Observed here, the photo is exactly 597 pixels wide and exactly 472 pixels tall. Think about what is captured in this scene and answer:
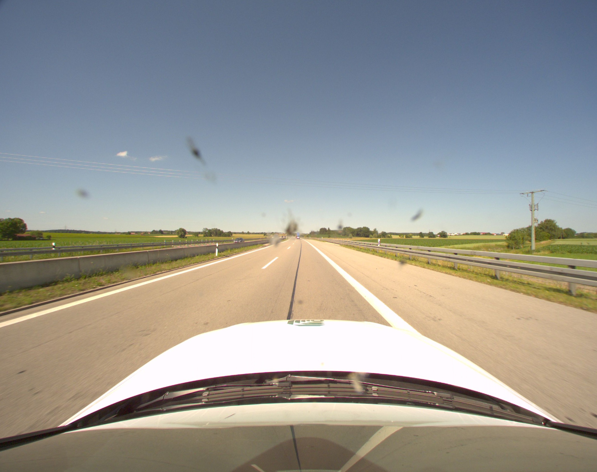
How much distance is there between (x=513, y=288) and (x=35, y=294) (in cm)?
1282

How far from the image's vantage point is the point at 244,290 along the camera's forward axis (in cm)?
643

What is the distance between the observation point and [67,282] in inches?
282

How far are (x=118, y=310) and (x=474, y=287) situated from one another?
8866 millimetres

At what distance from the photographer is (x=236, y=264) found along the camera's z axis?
1326cm

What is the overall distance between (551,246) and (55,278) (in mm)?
85855

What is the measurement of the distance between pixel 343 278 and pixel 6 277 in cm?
972

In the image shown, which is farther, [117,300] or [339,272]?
[339,272]

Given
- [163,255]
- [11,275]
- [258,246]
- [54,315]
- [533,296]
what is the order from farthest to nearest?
[258,246] > [163,255] > [11,275] > [533,296] > [54,315]

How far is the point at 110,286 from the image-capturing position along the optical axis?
7.60m

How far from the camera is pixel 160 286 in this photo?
7382 millimetres

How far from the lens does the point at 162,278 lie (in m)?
8.76

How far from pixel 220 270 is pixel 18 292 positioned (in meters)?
5.94

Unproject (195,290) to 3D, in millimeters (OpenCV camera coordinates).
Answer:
(-3175, 1636, 6637)

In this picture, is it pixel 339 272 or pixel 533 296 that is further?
pixel 339 272

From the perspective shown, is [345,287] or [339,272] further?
[339,272]

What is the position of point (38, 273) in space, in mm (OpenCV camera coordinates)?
(-8063, 1175, 6809)

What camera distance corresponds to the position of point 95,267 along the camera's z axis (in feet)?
28.1

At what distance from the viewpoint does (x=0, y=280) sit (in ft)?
19.5

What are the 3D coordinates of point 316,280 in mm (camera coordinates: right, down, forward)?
(487, 1573, 7722)

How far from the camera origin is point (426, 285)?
667 centimetres

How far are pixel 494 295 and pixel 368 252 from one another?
45.5 feet

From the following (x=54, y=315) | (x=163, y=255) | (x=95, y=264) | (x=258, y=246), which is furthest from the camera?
(x=258, y=246)
